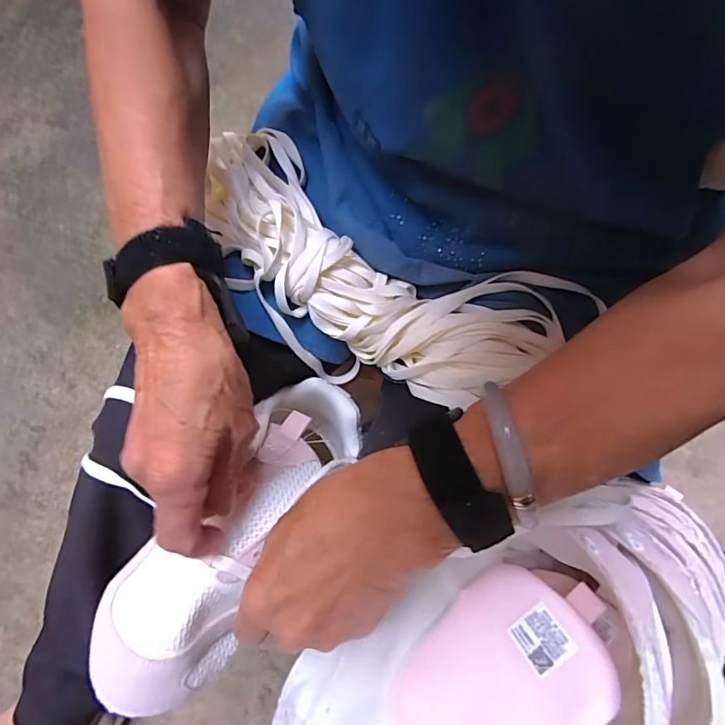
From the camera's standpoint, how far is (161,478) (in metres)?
0.225

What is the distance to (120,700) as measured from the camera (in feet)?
0.844

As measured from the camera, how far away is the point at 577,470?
0.631 feet

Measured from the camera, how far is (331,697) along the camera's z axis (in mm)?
249

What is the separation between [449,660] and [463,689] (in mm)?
14

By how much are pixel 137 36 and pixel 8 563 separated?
64.9 cm

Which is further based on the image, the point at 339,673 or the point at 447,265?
the point at 447,265

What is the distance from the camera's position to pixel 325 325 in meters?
0.352

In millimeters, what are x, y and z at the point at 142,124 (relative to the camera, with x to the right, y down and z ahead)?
(-116, -125, 242)

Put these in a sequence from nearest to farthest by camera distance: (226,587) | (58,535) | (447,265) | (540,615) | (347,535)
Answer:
(347,535)
(540,615)
(226,587)
(447,265)
(58,535)

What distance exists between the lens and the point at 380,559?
214 millimetres

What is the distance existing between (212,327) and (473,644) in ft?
0.714

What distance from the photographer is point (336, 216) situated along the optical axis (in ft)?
1.154

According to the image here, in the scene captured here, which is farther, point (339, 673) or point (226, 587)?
point (226, 587)

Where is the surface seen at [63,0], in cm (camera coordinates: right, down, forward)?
(-65.5, -79.2, 99.7)

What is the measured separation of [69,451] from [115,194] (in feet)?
1.725

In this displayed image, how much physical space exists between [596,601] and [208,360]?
231 millimetres

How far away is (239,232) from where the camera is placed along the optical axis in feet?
1.093

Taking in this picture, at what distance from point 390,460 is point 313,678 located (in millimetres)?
133

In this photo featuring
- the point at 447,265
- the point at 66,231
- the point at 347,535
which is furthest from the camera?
the point at 66,231

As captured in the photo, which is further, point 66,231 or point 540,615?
point 66,231

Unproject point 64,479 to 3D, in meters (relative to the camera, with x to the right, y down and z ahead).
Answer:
(-0.402, 0.156, 0.630)

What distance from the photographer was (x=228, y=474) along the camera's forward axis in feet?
0.844
